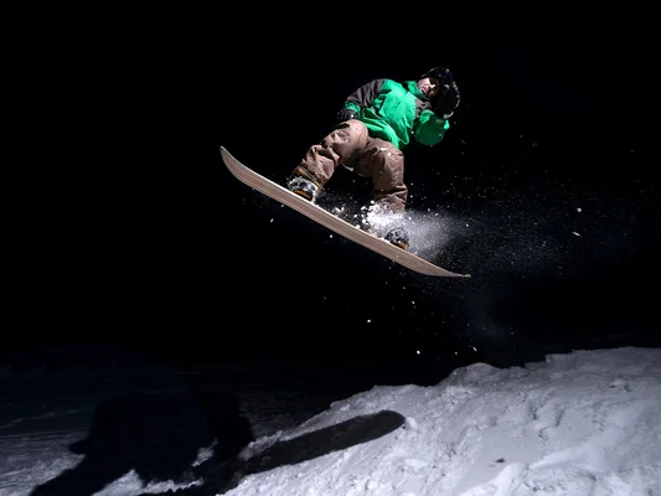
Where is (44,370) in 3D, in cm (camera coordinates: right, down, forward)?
(-927, 394, 1297)

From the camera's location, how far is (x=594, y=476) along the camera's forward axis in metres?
2.16

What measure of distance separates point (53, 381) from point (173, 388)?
3.80 meters

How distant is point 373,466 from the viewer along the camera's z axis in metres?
3.08

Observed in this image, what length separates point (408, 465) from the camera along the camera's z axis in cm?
292

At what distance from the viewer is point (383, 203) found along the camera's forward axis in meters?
4.22

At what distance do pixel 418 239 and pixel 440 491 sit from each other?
13.7 ft

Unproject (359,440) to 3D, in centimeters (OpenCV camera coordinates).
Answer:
(25, 173, 372)

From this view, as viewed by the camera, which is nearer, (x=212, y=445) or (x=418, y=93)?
(x=418, y=93)

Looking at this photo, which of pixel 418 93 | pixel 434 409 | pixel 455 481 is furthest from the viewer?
pixel 418 93

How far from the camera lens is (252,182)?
3626 mm

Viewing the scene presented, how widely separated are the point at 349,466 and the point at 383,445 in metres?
0.32

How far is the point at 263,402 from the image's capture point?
901 centimetres

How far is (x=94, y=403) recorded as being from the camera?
9.47 meters

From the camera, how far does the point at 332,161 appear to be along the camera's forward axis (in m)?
3.77

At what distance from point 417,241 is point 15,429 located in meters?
7.71

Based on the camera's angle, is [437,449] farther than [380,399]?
No

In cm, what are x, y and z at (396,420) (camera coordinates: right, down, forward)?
(59, 156, 374)

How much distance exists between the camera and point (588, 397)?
294 centimetres

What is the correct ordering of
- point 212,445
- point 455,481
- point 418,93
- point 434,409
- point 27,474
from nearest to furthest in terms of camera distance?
point 455,481, point 434,409, point 418,93, point 27,474, point 212,445

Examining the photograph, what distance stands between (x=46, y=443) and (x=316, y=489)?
5590mm

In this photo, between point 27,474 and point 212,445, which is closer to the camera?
point 27,474

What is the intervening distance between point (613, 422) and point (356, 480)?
1.71 meters
